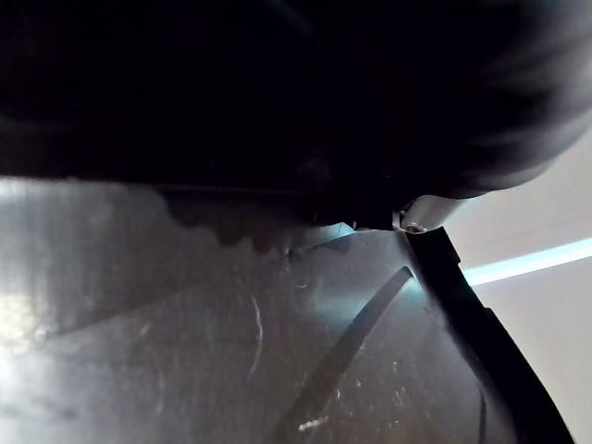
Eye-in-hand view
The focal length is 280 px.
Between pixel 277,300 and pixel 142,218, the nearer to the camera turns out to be pixel 142,218.
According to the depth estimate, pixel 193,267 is 3.1 inches from the camera.
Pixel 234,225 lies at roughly 3.7 inches from the camera.
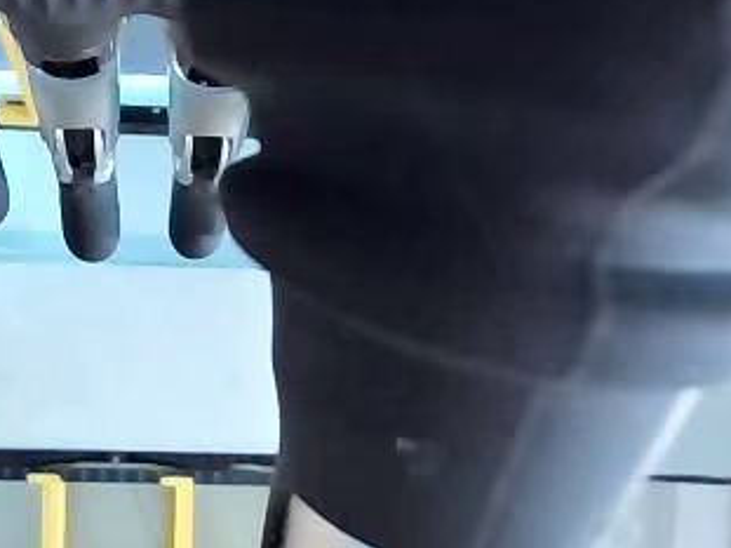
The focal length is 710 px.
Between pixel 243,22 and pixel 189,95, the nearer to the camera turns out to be pixel 243,22.
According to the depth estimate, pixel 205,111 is 5.3 inches from the camera.
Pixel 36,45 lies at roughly 4.2 inches from the camera.
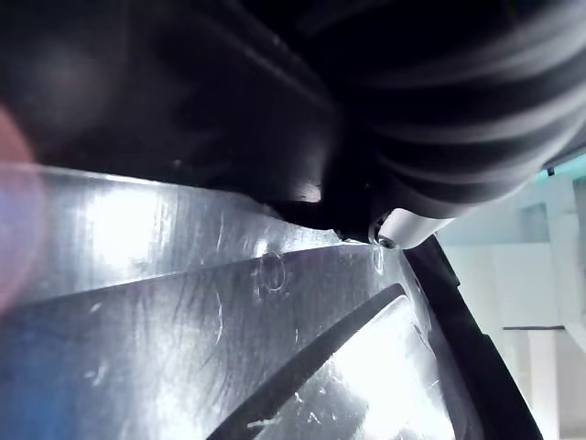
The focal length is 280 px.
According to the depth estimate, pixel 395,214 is 2.7 inches from the camera.
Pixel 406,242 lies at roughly 3.1 inches from the camera.
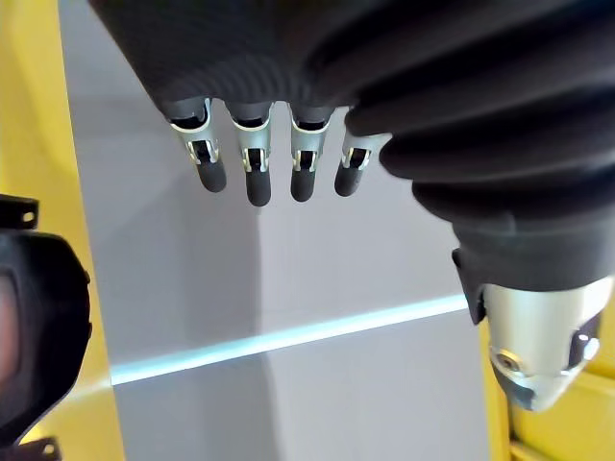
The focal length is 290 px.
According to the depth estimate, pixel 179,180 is 26.2 inches from the camera.
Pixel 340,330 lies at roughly 31.7 inches from the camera.
